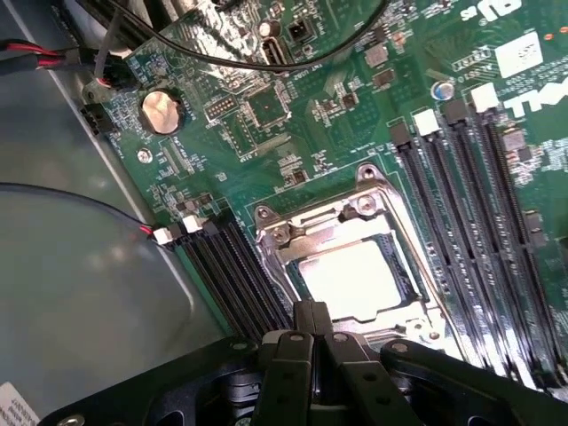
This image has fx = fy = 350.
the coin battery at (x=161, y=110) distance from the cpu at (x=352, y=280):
125 mm.
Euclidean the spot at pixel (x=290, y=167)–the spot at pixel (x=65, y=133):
112 mm.
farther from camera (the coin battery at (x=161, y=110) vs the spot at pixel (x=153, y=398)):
The coin battery at (x=161, y=110).
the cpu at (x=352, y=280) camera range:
174 mm.
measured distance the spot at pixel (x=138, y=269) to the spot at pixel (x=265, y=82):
115 mm.
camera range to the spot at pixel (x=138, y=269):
183 mm.
